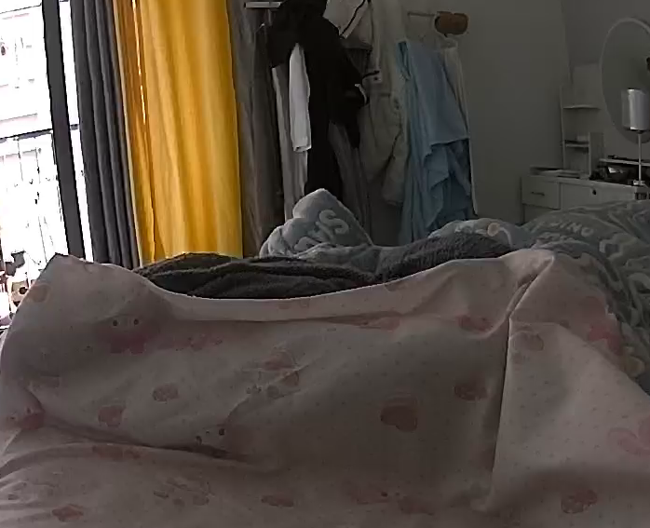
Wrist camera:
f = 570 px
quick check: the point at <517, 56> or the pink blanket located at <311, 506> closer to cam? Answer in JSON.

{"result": "pink blanket located at <311, 506>"}

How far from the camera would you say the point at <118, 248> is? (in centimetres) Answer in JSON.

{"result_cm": 211.8}

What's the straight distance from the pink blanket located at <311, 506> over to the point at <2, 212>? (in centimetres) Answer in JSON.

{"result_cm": 319.5}

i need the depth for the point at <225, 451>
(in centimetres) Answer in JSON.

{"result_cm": 48.6}

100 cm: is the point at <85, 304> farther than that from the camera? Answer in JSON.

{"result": false}

